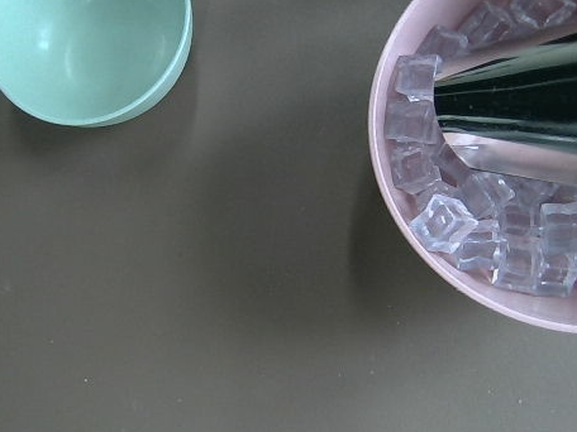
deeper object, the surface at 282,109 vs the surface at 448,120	The surface at 282,109.
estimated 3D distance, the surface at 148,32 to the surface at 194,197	12 cm.
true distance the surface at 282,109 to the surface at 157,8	11 cm.
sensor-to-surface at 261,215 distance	38 cm.
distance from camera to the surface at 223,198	39 cm.
